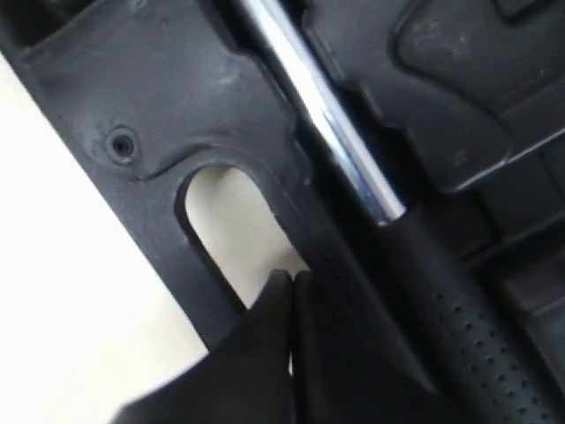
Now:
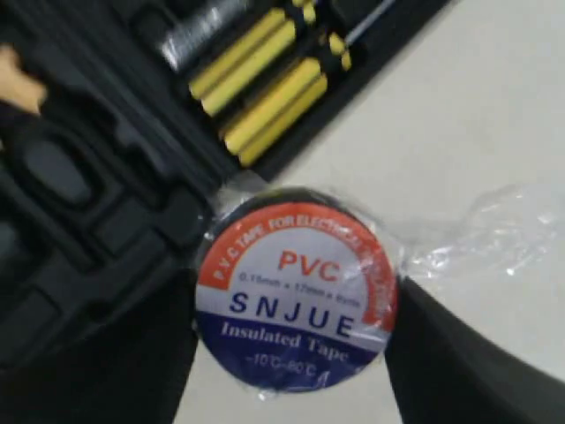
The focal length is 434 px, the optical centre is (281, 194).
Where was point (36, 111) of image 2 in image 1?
out of view
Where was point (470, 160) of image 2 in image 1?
out of view
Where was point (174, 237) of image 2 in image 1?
out of view
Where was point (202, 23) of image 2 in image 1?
out of view
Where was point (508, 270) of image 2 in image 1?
out of view
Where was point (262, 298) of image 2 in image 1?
moved
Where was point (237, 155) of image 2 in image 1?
out of view
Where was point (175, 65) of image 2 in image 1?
out of view
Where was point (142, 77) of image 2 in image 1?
out of view
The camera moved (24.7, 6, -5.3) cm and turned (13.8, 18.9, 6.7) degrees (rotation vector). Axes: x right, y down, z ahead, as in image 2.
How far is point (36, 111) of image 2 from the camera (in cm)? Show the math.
In image 1: out of view, so can't triangulate
Estimated depth: about 20.0 cm
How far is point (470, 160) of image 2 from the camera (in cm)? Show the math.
In image 1: out of view, so can't triangulate
Estimated depth: about 27.2 cm
